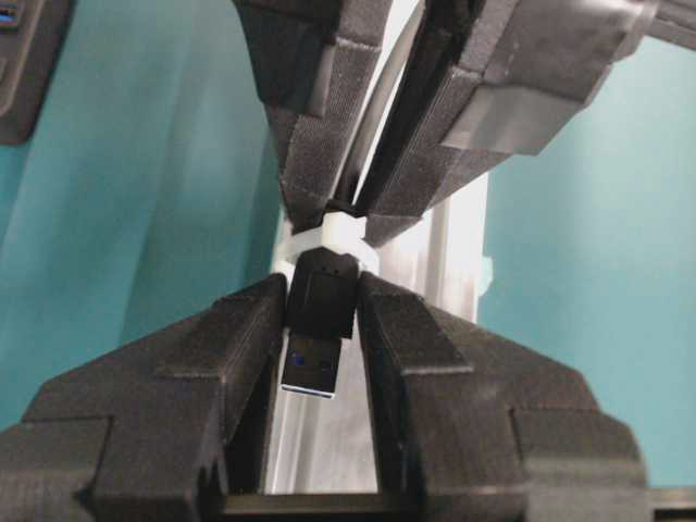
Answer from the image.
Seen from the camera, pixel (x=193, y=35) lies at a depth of 25 centimeters.
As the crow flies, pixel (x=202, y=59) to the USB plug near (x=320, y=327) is 13 centimeters.
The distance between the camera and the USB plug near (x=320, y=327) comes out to 16 centimeters.
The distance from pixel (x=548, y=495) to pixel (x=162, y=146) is 19 centimeters.
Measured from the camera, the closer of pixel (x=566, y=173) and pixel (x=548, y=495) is pixel (x=548, y=495).
